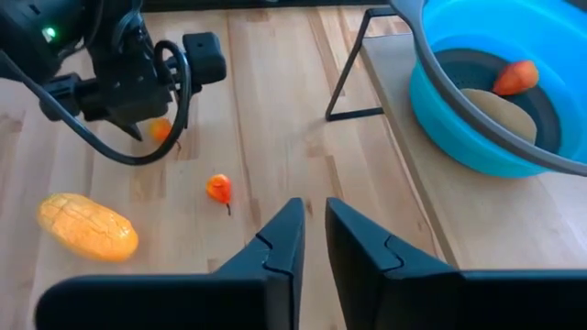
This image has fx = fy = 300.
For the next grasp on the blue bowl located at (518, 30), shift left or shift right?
Hmm, right.
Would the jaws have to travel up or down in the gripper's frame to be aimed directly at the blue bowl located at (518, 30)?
Go up.
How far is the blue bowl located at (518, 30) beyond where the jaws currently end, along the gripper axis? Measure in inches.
That'd be 8.1in.
